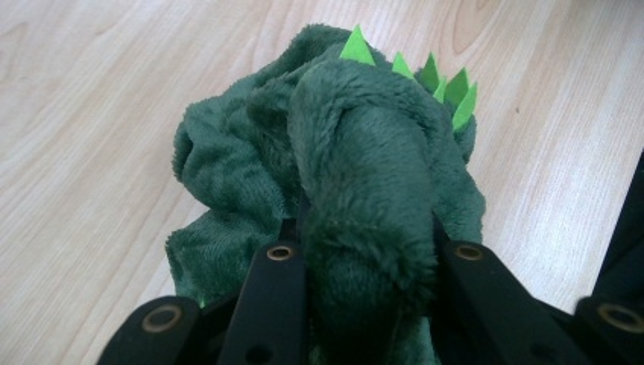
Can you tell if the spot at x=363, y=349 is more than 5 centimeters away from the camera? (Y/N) Y.
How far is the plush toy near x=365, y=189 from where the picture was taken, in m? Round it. 0.07 meters.
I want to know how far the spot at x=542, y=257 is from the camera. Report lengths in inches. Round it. 8 inches.
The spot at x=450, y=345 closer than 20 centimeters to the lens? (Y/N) Y.
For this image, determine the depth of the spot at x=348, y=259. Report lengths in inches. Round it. 3 inches.
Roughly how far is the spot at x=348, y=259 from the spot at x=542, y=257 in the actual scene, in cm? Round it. 18 centimeters.
